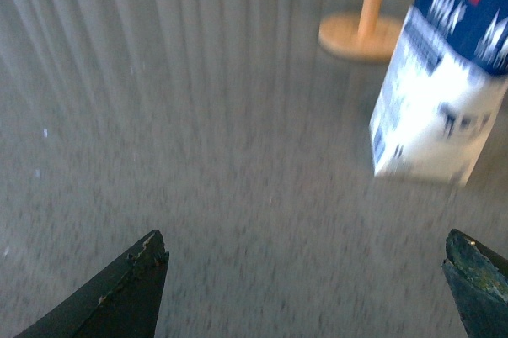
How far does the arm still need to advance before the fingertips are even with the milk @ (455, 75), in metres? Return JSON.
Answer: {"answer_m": 0.117}
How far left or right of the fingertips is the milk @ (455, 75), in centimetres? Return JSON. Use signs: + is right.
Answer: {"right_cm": 10.0}
